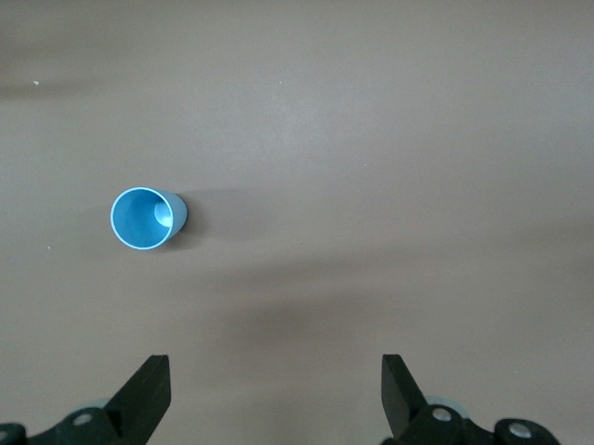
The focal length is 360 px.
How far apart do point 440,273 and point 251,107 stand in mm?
398

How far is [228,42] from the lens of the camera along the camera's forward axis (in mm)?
524

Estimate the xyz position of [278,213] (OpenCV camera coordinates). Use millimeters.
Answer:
(-33, -20, 564)

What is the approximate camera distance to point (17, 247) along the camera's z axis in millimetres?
562

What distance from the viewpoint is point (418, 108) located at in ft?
1.79

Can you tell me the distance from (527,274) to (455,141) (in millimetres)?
253

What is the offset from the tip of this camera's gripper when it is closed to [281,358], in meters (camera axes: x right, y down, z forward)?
(-0.020, 0.158, 0.434)

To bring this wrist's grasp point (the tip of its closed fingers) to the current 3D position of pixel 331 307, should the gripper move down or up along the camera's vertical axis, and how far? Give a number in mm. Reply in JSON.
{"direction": "down", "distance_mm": 70}

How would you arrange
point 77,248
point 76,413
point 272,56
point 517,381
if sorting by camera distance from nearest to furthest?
point 76,413, point 272,56, point 77,248, point 517,381

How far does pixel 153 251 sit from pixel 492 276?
54.9 centimetres

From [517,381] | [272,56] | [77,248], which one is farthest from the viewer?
[517,381]

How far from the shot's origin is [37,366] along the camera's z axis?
591 mm

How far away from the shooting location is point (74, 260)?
0.57 meters

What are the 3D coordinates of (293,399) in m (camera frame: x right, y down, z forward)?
(-0.010, 0.294, 0.610)

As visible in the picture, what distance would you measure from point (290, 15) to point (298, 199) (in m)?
0.27

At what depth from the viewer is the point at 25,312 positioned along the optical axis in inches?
22.74

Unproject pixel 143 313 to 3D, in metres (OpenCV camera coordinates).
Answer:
(-0.255, 0.142, 0.582)

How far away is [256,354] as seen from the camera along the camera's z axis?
1.957 ft

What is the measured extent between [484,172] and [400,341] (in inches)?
12.00

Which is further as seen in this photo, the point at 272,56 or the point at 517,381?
the point at 517,381

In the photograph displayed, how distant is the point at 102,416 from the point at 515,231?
0.62 meters

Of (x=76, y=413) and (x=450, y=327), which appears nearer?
(x=76, y=413)

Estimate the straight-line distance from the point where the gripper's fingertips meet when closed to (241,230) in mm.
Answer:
414

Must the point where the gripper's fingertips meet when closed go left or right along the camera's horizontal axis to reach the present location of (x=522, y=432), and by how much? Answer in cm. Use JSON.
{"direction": "right", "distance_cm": 6.8}

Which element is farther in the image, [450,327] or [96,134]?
[450,327]

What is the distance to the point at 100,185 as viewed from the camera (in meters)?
0.55

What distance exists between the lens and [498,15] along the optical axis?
527 millimetres
